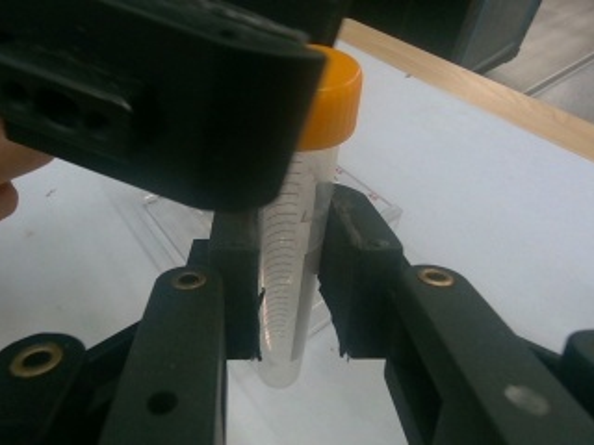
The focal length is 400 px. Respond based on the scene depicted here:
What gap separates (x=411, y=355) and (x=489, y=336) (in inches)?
0.65

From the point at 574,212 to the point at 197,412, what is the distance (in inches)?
13.53

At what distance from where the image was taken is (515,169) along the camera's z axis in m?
0.343

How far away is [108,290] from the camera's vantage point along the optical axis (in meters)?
0.236

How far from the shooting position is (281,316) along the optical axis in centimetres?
10.3

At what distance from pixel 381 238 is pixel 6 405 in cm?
6.5

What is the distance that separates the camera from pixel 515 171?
34.2 centimetres

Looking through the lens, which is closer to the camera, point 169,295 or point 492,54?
point 169,295

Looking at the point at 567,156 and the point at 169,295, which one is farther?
the point at 567,156

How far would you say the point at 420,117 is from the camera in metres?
0.387

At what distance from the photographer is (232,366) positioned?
0.213 metres

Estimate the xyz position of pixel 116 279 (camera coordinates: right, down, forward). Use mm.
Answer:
(-113, 35, 242)

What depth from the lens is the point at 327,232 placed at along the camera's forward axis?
0.091 m

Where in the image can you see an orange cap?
[338,102]

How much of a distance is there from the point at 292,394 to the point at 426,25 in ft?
4.680

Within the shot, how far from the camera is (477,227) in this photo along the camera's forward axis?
0.296m

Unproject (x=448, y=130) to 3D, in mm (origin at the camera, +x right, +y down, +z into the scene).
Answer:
(134, -82, 375)

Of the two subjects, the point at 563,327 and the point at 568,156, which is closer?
the point at 563,327
